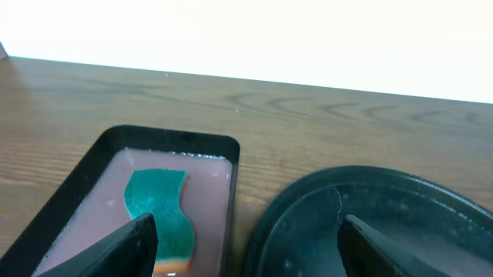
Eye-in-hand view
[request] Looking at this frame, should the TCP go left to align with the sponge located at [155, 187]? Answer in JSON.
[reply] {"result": true}
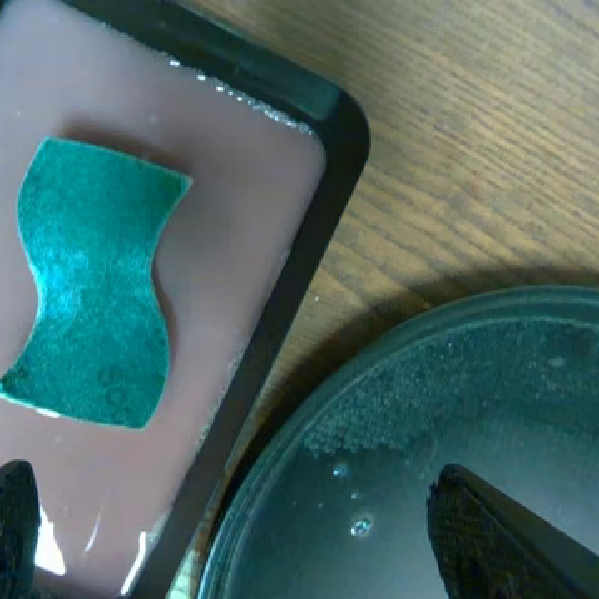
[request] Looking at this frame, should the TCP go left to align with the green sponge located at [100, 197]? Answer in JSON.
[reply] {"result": true}
